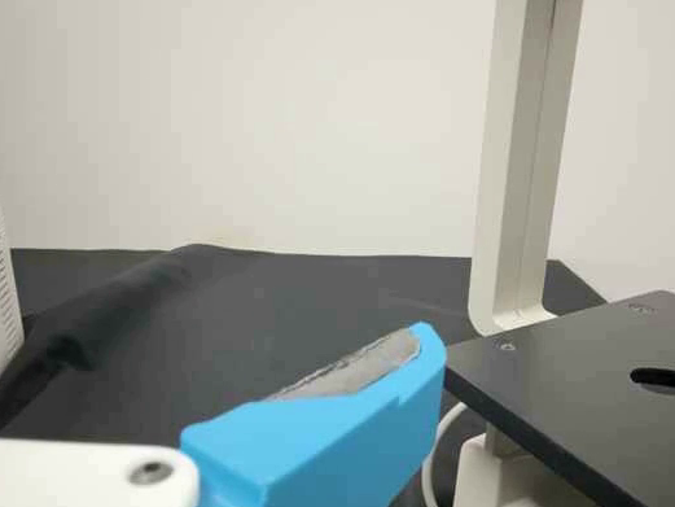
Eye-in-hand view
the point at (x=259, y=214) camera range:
1.058 m
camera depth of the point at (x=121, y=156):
1.063 m
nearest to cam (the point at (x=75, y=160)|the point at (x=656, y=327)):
the point at (x=656, y=327)
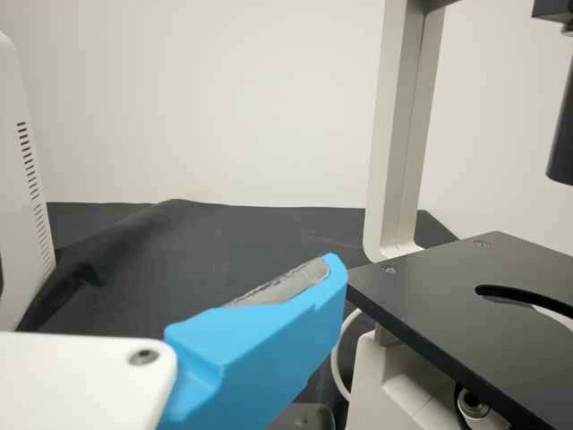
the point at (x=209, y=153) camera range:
1.031 m
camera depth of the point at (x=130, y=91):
1.003 m
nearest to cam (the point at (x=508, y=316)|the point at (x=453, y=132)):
the point at (x=508, y=316)
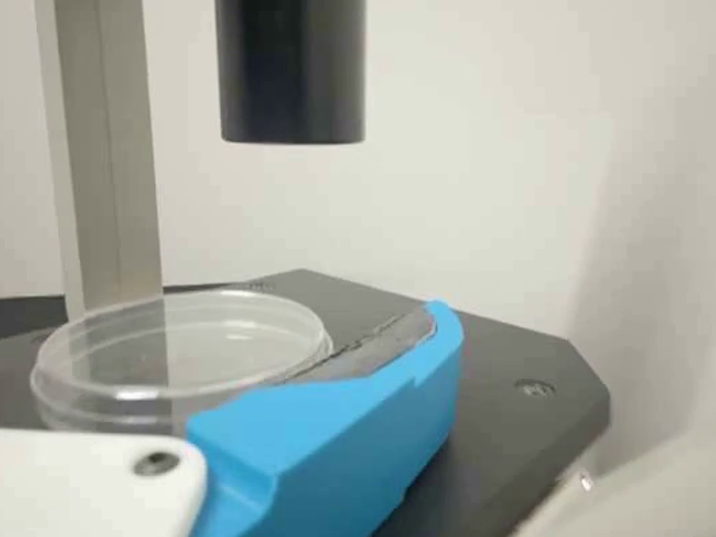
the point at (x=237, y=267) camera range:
0.599 m
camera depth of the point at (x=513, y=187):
0.447 m
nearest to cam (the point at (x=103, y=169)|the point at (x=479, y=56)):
the point at (x=103, y=169)
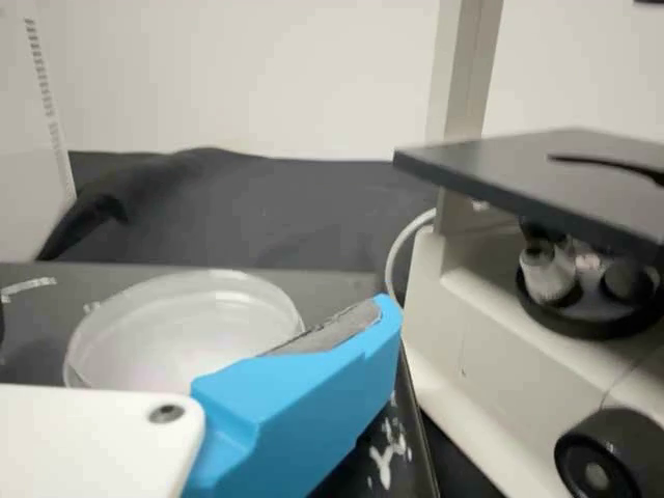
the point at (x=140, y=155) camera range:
1.094 m
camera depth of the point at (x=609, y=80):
0.908 m
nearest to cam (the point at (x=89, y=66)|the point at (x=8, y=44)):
the point at (x=8, y=44)
